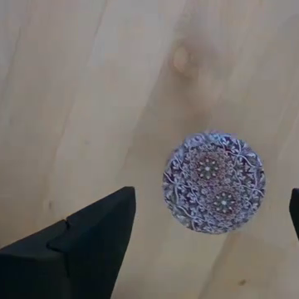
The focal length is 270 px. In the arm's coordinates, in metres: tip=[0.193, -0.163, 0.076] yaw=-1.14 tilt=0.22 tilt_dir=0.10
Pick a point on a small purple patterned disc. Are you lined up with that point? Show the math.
Small purple patterned disc: pixel (214, 180)
Going straight down, the gripper lands at: (197, 172)
Gap right in the image ≈ 0.010 m
Gap up in the image ≈ -0.005 m
Image right, in the arm's axes = (cos(yaw), sin(yaw)) = (cos(-1.14), sin(-1.14)) = (0.418, -0.909)
Image up, in the arm's axes = (-sin(yaw), cos(yaw)) = (0.909, 0.418)
Move = gap right × image right + gap up × image up = 0.010 × (0.418, -0.909) + (-0.005) × (0.909, 0.418) = (0.000, -0.011) m
Target = tip + move = (0.193, -0.163) + (0.000, -0.011) = (0.193, -0.174) m
Length of the move = √(0.000² + (-0.011)²) = 0.011 m
Lined up (within 0.02 m)? 0.011 < 0.02, so yes
